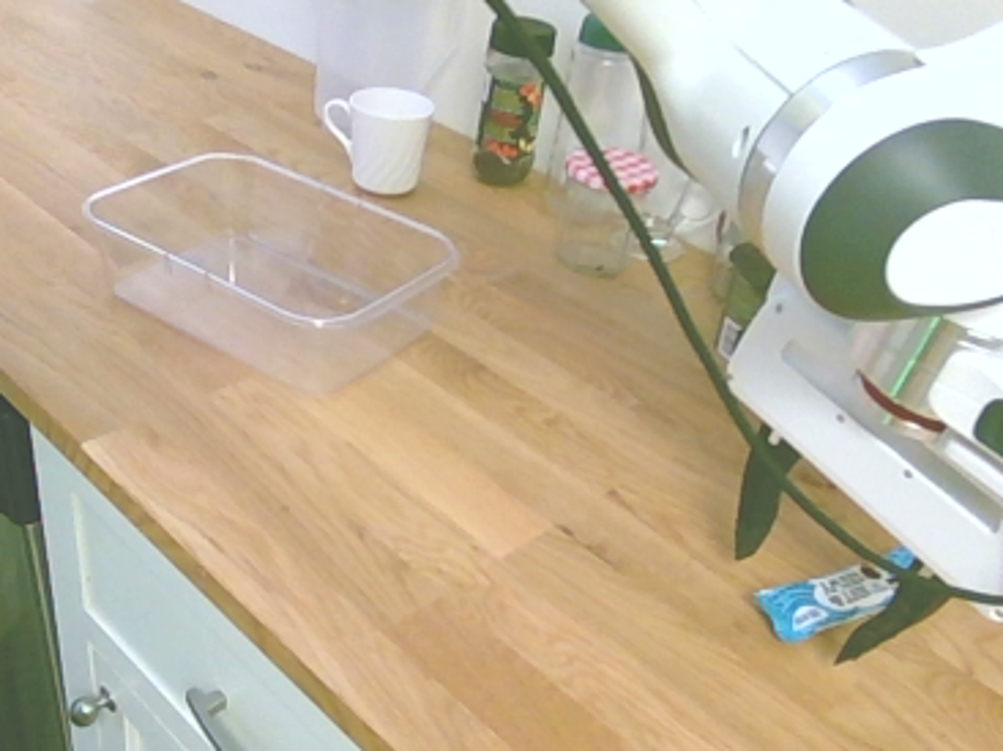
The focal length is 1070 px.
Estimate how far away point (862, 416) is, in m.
0.53
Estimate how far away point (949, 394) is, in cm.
46.4
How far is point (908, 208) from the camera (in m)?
0.37
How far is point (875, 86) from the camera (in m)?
0.38
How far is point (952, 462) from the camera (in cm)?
49.6
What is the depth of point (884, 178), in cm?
37.0
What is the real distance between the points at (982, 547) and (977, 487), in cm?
2.8
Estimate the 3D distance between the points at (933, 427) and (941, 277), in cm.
12.7
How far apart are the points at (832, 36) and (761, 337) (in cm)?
19.5
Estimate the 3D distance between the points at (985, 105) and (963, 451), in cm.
16.6
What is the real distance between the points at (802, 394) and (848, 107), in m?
0.21
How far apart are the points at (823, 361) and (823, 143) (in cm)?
18.7
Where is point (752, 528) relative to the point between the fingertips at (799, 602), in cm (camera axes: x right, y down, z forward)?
-2.5, -4.3, 0.5
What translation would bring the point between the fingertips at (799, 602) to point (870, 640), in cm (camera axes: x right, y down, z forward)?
1.7, 1.3, -5.3
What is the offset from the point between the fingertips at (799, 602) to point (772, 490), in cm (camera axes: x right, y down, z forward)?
-2.1, -6.6, -1.5
